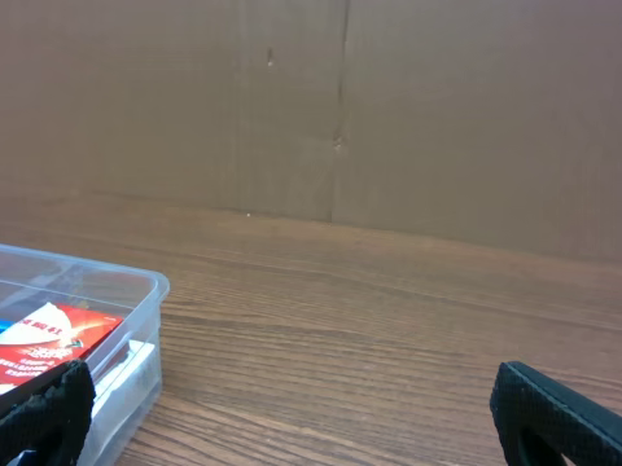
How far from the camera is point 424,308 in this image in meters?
0.46

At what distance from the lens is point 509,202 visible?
0.58m

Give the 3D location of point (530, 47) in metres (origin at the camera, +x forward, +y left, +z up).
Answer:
(0.500, -0.255, 0.217)

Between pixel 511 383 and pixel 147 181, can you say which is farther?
pixel 147 181

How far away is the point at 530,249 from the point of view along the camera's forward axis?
1.966 ft

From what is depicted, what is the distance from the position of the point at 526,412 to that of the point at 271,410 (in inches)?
10.45

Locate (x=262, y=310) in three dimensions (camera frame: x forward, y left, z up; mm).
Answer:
(434, 51, -80)

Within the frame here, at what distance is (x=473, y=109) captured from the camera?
1.774 ft

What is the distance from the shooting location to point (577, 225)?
0.57m

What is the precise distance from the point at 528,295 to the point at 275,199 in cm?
36.5

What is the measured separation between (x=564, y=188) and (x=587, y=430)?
1.875 ft

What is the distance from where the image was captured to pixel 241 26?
0.56 m

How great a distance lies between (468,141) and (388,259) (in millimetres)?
186

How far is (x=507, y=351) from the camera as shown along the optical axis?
0.40m

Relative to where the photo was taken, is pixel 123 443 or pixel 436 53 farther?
pixel 436 53

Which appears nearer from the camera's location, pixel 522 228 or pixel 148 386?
pixel 148 386

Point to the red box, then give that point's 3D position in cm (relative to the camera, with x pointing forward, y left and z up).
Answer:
(33, 343), at (25.8, 17.8, -7.1)

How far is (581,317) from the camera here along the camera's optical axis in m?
0.46
